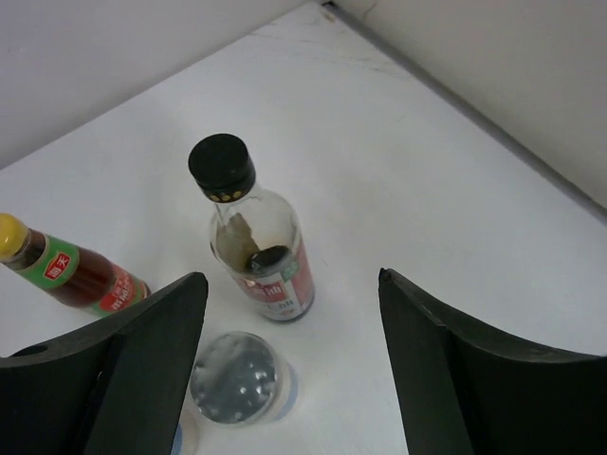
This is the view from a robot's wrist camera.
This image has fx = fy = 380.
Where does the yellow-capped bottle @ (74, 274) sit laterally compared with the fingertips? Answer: Left 0.184 metres.
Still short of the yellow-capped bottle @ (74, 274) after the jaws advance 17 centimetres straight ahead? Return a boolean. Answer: False
